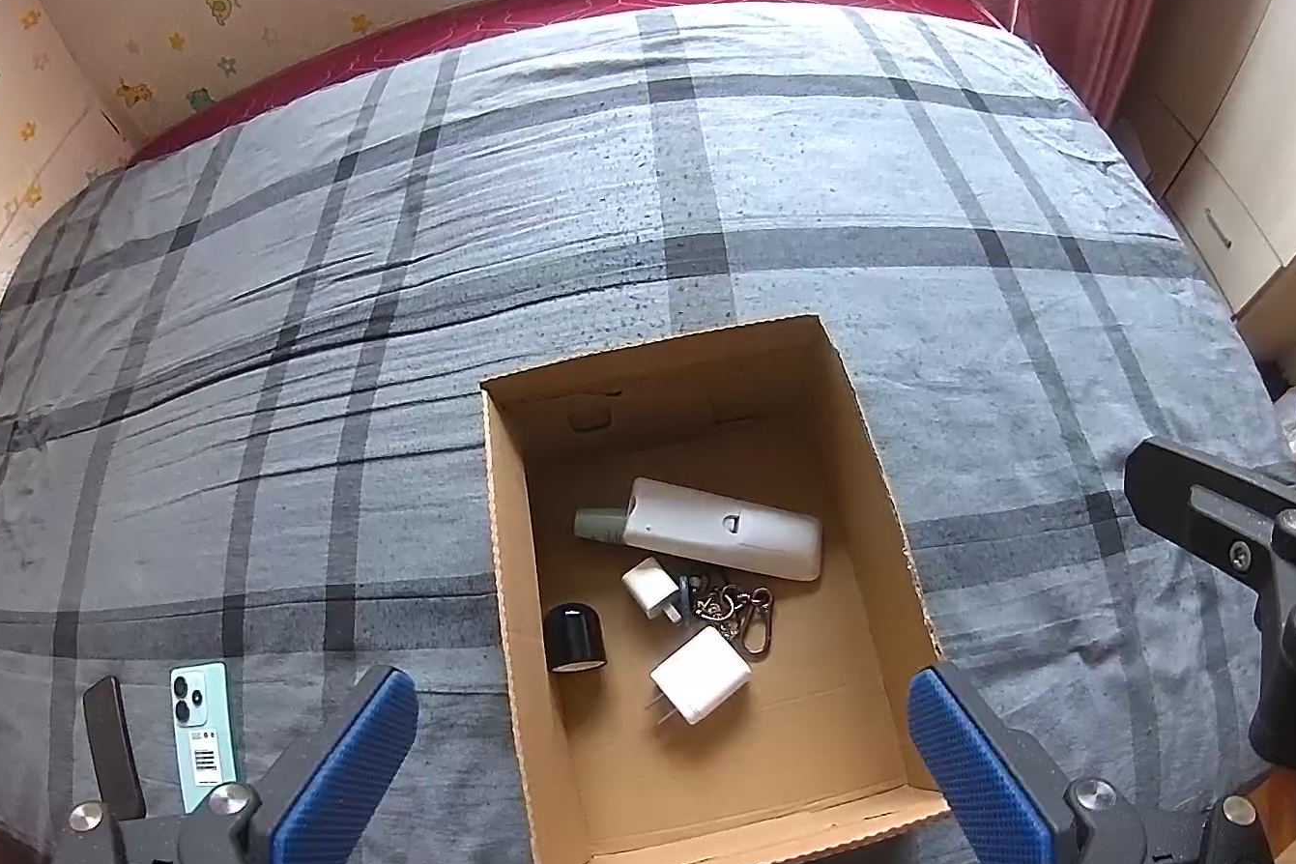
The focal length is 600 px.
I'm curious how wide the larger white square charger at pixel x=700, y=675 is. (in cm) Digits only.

5.0

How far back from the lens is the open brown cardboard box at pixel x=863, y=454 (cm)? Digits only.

32.3

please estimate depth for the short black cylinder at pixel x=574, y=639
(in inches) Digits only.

14.0

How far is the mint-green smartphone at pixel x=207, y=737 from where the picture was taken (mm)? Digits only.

360

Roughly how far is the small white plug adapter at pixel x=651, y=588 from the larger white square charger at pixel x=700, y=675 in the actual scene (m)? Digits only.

0.063

